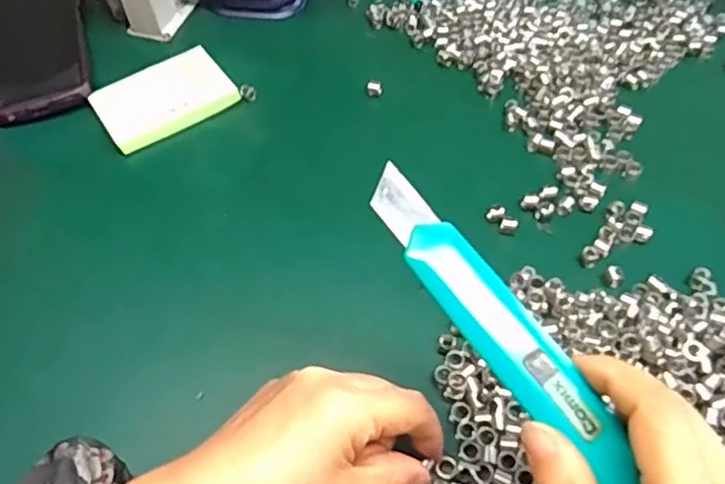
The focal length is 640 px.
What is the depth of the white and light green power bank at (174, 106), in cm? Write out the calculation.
Endpoints: (103, 127), (225, 73)
Physical size ≈ 10.0 cm
Size in the image = √((225 − 103)² + (127 − 73)²) = 133 px
Distance = focal length × physical size ÷ size in the image = 640 × 10.0 ÷ 133 = 48.1 cm
